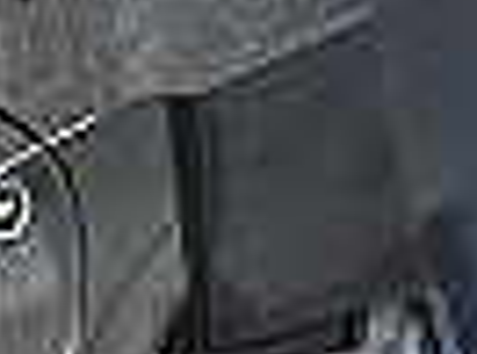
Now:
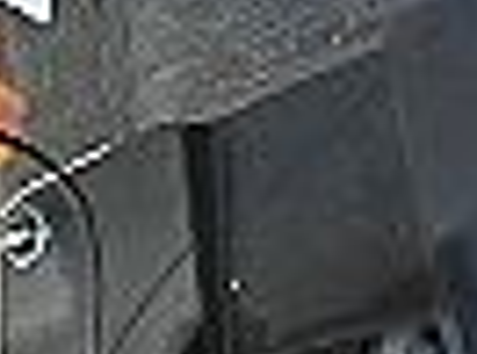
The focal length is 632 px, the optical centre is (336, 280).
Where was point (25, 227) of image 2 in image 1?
[10, 199]
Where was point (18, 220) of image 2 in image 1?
[3, 190]
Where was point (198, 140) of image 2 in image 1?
[184, 112]
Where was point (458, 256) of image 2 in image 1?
[446, 228]
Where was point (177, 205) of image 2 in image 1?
[162, 179]
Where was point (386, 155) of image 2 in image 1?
[374, 127]
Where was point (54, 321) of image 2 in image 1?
[39, 298]
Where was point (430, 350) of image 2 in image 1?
[419, 321]
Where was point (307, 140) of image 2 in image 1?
[293, 113]
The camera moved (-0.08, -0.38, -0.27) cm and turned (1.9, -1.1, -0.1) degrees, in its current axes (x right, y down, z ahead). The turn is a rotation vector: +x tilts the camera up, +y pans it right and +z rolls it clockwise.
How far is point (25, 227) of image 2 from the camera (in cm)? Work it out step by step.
In image 1: (10, 199)
Lens distortion: small
With the camera's turn undone = (10, 199) rotated by (-1.9, 1.1, 0.1) degrees = (26, 220)
Disparity in y = 220 - 227 = -7 px, too small to triangulate
Depth: about 57.2 cm
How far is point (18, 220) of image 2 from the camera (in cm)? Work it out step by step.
In image 1: (3, 190)
Lens distortion: small
With the camera's turn undone = (3, 190) rotated by (-1.9, 1.1, 0.1) degrees = (20, 212)
Disparity in y = 212 - 220 = -8 px, too small to triangulate
Depth: about 57.7 cm
